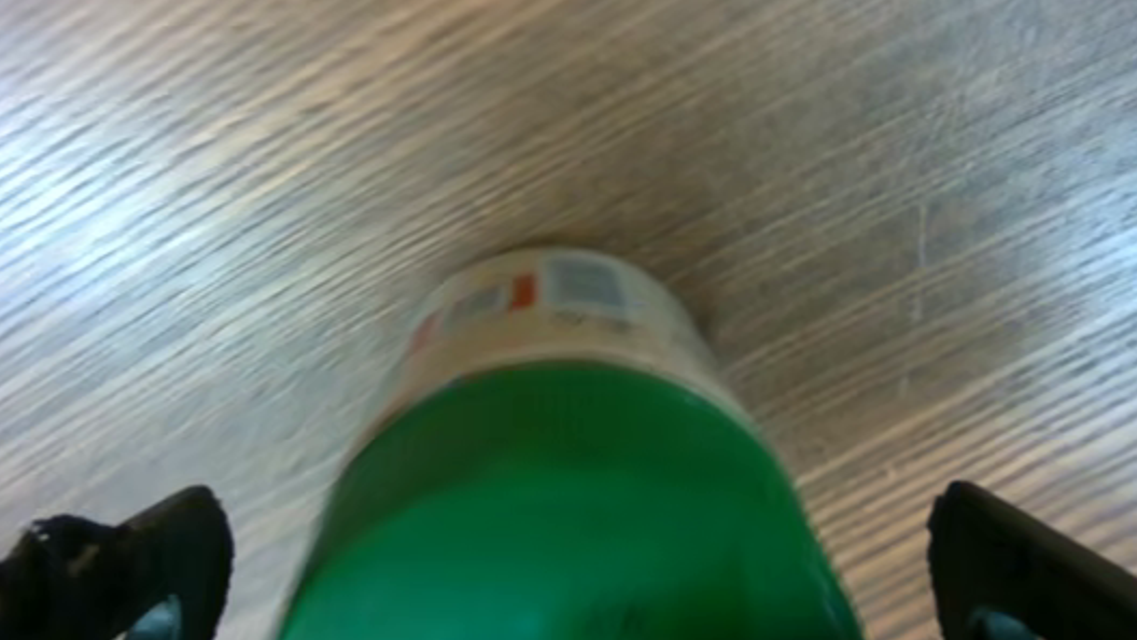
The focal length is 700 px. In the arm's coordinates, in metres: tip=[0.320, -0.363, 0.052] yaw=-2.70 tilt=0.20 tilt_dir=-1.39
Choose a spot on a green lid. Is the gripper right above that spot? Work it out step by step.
Green lid: pixel (565, 524)
Going straight down, the gripper lands at: (565, 358)
Gap right in the picture ≈ -0.002 m
Gap up in the picture ≈ 0.017 m (measured in the arm's xy plane; from this camera angle, the point appears below the landing spot)
Picture right, in the arm's axes = (cos(yaw), sin(yaw)) = (cos(-2.70), sin(-2.70)) = (-0.904, -0.427)
Picture up, in the arm's axes = (-sin(yaw), cos(yaw)) = (0.427, -0.904)
Move = gap right × picture right + gap up × picture up = -0.002 × (-0.904, -0.427) + 0.017 × (0.427, -0.904) = (0.009, -0.015) m
Target = tip + move = (0.320, -0.363) + (0.009, -0.015) = (0.329, -0.378) m
Distance to move = √(0.009² + (-0.015)²) = 0.017 m
Lined up (within 0.02 m)? 0.017 < 0.02, so yes
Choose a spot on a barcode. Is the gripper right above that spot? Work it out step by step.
Barcode: pixel (584, 287)
Going straight down, the gripper lands at: (565, 358)
Gap right in the picture ≈ 0.003 m
Gap up in the picture ≈ 0.024 m
Picture right, in the arm's axes = (cos(yaw), sin(yaw)) = (cos(-2.70), sin(-2.70)) = (-0.904, -0.427)
Picture up, in the arm's axes = (-sin(yaw), cos(yaw)) = (0.427, -0.904)
Move = gap right × picture right + gap up × picture up = 0.003 × (-0.904, -0.427) + 0.024 × (0.427, -0.904) = (0.008, -0.023) m
Target = tip + move = (0.320, -0.363) + (0.008, -0.023) = (0.328, -0.386) m
Distance to move = √(0.008² + (-0.023)²) = 0.024 m
Lined up (within 0.02 m)? 0.024 ≥ 0.02, so no
